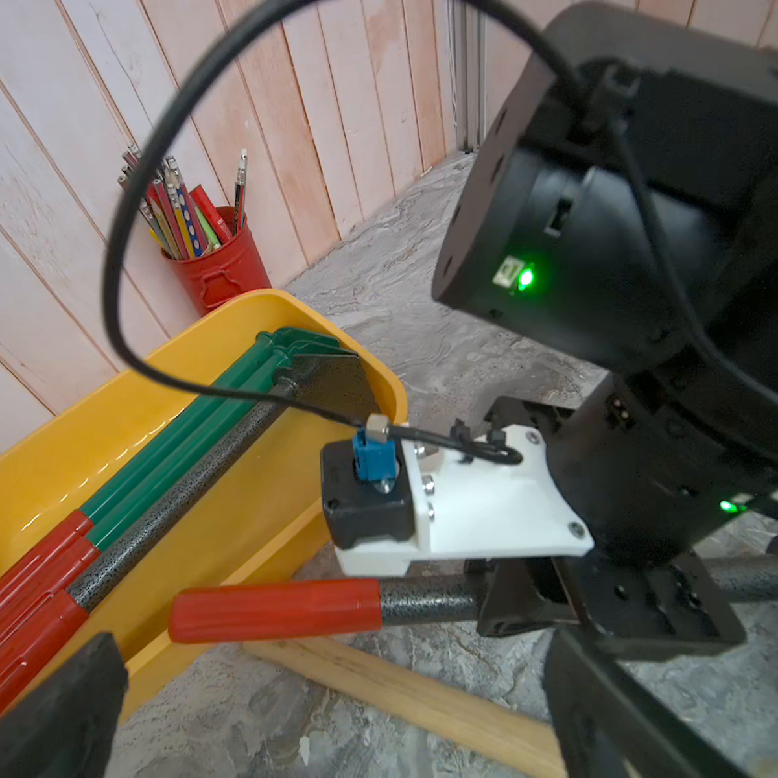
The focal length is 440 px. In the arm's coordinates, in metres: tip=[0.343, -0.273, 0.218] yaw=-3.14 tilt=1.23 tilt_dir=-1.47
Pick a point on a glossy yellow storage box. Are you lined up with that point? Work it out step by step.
Glossy yellow storage box: pixel (251, 533)
Where the gripper would land if lowered straight down: (430, 756)
Gap right in the picture ≈ -0.122 m
Gap up in the picture ≈ 0.136 m
Picture right, in the arm's axes = (cos(yaw), sin(yaw)) = (cos(-3.14), sin(-3.14)) = (-1.000, -0.002)
Picture up, in the arm's axes = (-sin(yaw), cos(yaw)) = (0.002, -1.000)
Move = gap right * picture right + gap up * picture up = -0.122 * (-1.000, -0.002) + 0.136 * (0.002, -1.000) = (0.122, -0.136) m
Goal = tip + move = (0.343, -0.273) + (0.122, -0.136) = (0.465, -0.409) m
Length of the move = sqrt(0.122^2 + (-0.136)^2) = 0.183 m
Lined up (within 0.02 m)? 0.183 >= 0.02, so no
